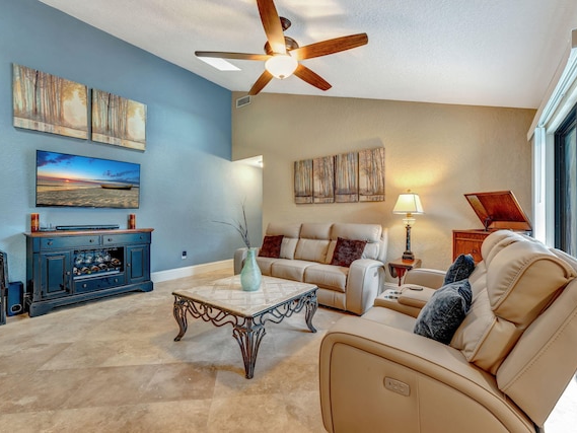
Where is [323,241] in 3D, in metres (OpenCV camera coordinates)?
(0.51, 0.37, 3.96)

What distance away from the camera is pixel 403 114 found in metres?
3.70

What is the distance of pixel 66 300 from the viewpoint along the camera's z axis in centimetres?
307

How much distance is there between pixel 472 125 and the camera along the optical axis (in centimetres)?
324

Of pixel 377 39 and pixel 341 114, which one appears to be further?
pixel 341 114

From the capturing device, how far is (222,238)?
552 cm

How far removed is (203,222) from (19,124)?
9.23ft

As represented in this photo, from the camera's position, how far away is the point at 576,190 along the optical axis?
2.00 m

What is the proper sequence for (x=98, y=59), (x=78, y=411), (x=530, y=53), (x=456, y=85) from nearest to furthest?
(x=78, y=411)
(x=530, y=53)
(x=456, y=85)
(x=98, y=59)

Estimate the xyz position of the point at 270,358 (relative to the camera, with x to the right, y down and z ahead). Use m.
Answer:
(-0.14, 1.10, 2.10)

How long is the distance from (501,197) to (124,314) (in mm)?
3991

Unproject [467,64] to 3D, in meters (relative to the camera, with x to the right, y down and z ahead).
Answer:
(1.45, -1.23, 2.25)

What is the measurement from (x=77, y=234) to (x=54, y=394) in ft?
6.83

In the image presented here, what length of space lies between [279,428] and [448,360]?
95 centimetres

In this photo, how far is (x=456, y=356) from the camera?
3.51ft

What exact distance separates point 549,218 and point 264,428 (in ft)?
8.95

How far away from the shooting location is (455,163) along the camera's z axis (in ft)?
11.0

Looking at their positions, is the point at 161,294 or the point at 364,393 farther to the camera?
the point at 161,294

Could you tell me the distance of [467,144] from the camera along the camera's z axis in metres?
3.28

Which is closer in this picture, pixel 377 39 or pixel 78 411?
pixel 78 411

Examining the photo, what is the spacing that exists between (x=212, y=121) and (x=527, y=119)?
4.71 metres

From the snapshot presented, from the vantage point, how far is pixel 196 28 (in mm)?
3204

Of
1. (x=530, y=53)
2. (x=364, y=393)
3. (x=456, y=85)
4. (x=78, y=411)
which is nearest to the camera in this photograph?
(x=364, y=393)
